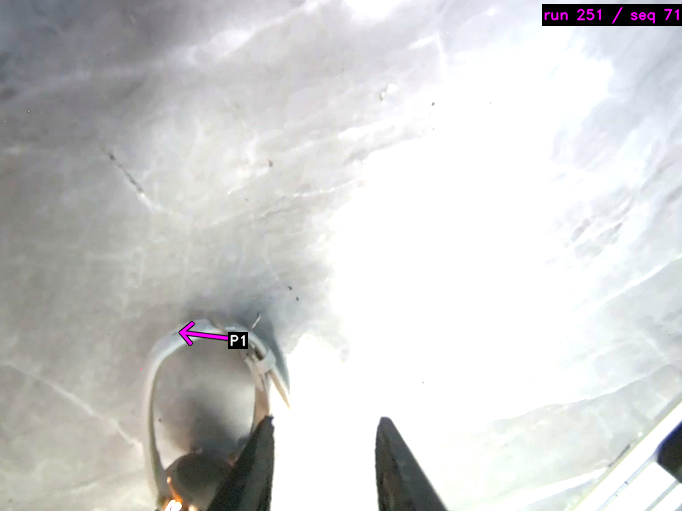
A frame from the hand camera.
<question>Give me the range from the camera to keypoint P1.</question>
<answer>That's 102 millimeters.</answer>
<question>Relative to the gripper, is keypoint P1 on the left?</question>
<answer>yes</answer>
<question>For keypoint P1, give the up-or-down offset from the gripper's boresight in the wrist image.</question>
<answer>I'd say 23 millimeters up.</answer>
